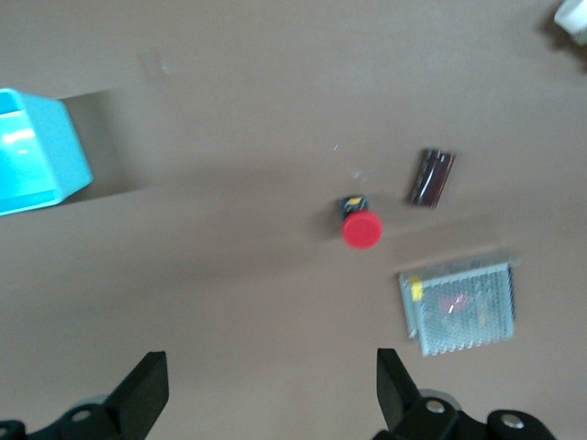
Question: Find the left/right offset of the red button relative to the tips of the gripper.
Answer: 7.3 centimeters right

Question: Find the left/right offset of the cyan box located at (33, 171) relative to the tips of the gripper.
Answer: 29.2 centimeters left

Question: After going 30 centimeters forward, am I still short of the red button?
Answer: no

